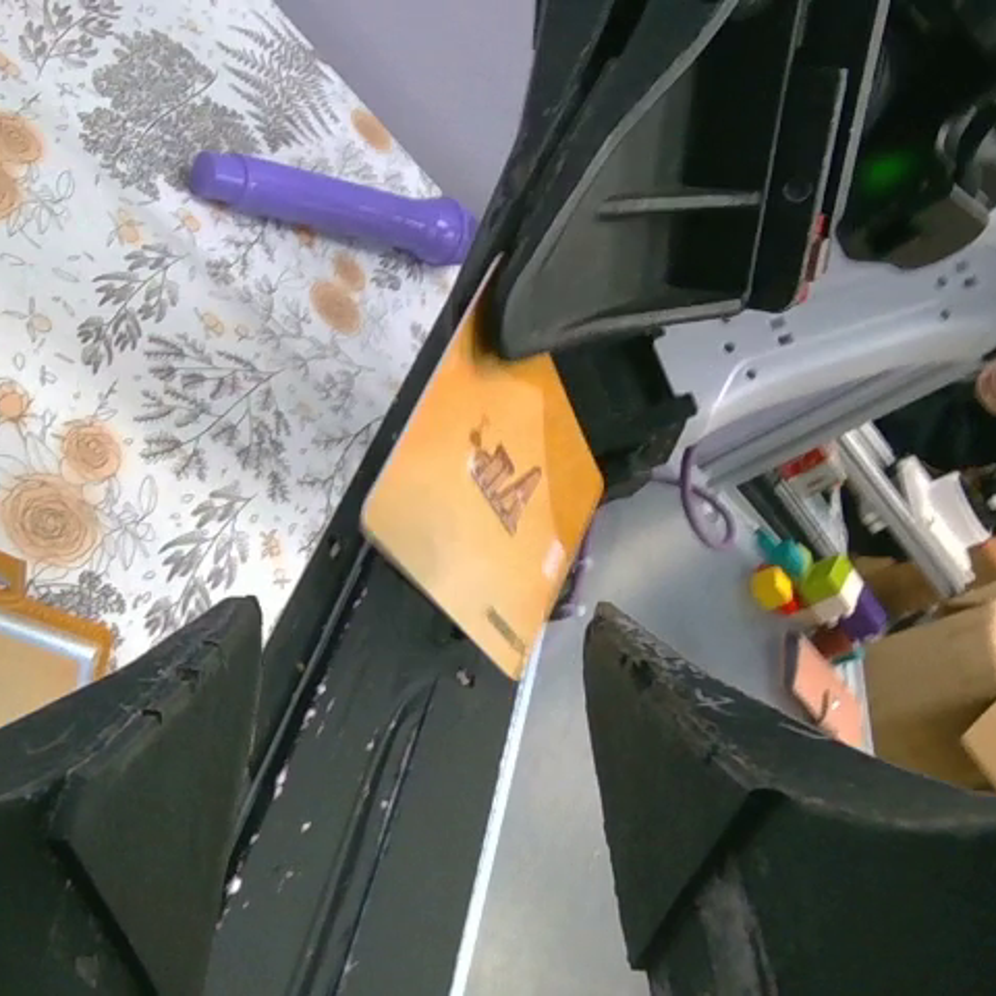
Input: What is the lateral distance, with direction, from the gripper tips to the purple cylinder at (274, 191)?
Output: Left 9.0 cm
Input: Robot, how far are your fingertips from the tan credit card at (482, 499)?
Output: Approximately 3.0 cm
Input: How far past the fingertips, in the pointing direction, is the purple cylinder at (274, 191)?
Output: Approximately 40.2 cm
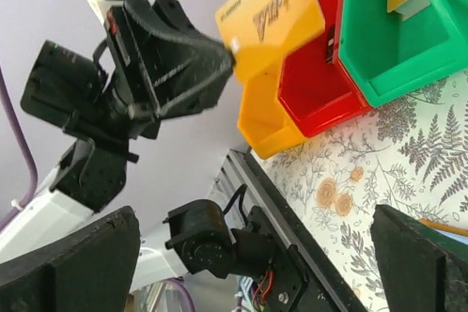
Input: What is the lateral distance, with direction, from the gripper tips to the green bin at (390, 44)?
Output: Right 14.9 cm
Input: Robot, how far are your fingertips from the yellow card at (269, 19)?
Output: Approximately 14.5 cm
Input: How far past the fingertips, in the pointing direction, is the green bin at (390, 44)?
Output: Approximately 31.2 cm
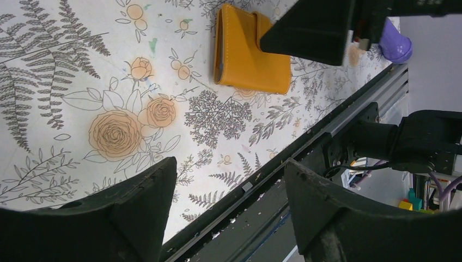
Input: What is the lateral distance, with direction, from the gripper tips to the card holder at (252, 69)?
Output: Right 2.3 cm
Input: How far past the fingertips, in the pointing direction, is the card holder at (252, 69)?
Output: Approximately 12.5 cm
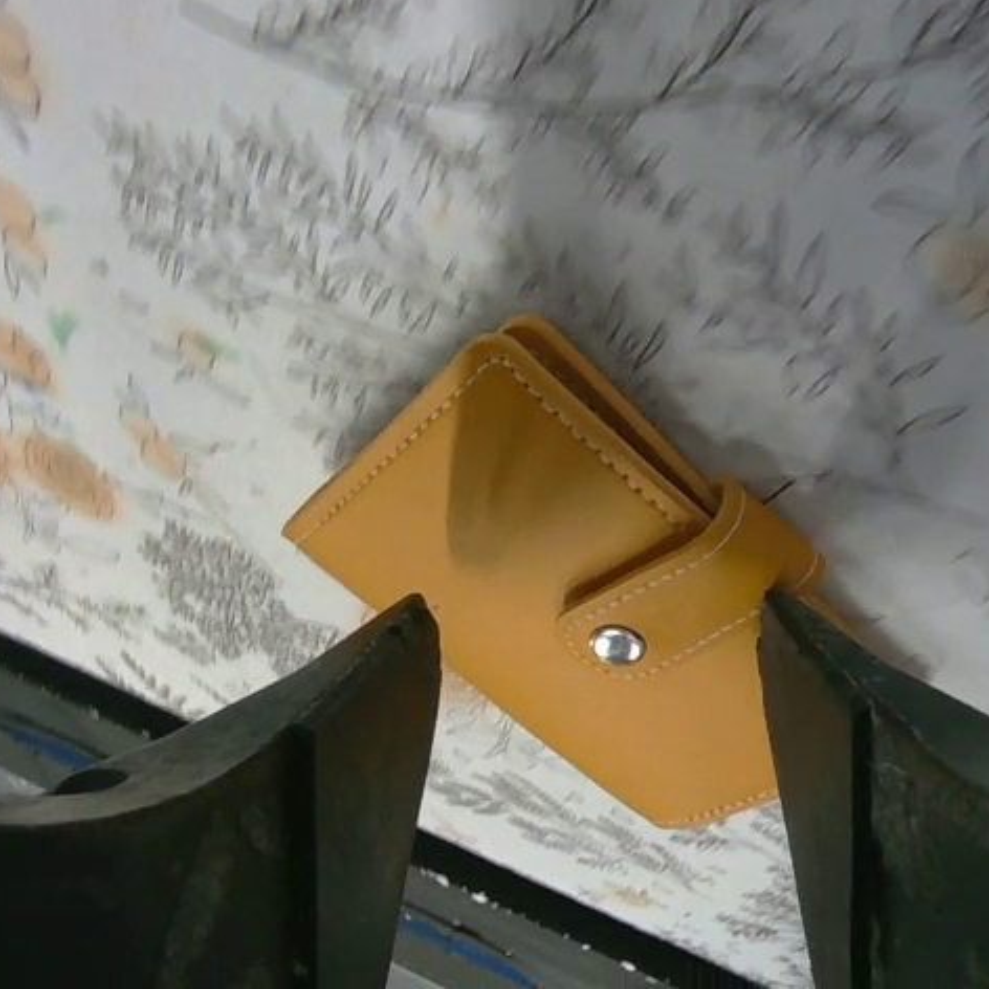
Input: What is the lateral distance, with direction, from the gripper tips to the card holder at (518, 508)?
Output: Left 1.3 cm
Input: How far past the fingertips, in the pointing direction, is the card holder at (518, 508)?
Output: Approximately 1.4 cm
